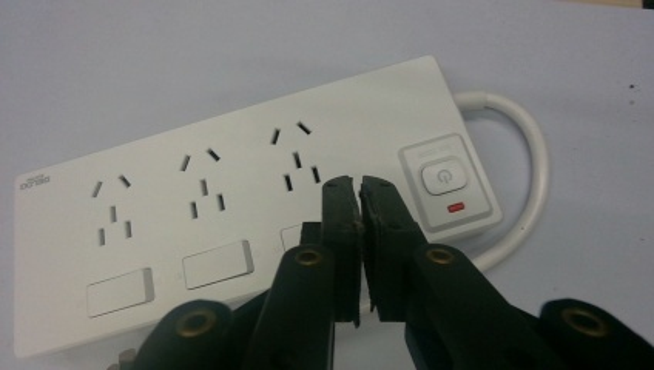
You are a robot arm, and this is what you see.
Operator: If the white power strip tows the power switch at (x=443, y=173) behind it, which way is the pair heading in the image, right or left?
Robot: left
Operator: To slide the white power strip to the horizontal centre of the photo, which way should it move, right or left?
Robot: right
